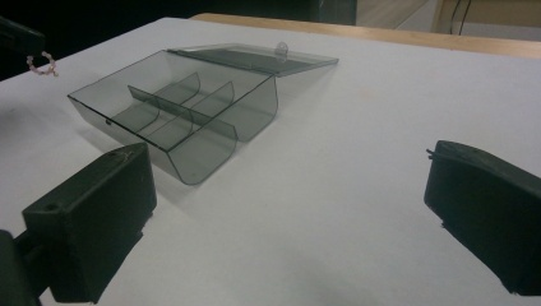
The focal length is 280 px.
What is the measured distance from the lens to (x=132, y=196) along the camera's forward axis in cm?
7.2

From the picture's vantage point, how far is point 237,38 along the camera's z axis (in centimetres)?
47.2

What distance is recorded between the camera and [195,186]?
22.3cm

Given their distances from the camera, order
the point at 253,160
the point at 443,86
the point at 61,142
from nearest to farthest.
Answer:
the point at 253,160 < the point at 443,86 < the point at 61,142

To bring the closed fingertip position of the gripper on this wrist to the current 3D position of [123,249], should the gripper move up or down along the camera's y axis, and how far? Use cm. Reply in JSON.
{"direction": "down", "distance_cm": 1.8}

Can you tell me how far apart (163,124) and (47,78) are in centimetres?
31.9

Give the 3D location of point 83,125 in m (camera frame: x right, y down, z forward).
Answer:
(-0.221, -0.032, 0.326)

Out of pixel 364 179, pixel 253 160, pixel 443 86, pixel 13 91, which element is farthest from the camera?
pixel 13 91

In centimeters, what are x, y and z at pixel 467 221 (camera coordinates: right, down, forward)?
(5.2, 1.8, 7.3)

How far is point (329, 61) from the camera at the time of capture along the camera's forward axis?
35.0 cm

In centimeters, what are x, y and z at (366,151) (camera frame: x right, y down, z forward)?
(7.8, -0.1, 22.5)

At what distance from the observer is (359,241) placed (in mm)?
168

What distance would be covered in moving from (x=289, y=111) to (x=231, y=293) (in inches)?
7.17

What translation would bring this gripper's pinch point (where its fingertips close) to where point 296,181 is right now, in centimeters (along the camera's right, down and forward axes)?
(1.1, 1.6, 9.9)

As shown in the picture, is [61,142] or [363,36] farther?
[363,36]

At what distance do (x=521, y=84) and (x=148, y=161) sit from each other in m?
0.330

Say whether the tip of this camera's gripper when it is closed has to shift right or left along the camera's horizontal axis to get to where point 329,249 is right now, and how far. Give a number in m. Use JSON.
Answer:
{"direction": "right", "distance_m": 0.027}

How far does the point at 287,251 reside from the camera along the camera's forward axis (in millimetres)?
169

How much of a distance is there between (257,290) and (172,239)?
70 mm

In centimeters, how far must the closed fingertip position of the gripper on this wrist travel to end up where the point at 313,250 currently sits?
7.8

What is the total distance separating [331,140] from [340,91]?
0.084 m

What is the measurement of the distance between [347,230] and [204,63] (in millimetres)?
231

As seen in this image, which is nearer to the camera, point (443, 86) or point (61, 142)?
point (443, 86)

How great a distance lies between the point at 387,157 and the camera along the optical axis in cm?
21.6

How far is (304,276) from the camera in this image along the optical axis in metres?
0.157

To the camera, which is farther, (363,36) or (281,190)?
(363,36)

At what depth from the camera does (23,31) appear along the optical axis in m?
0.282
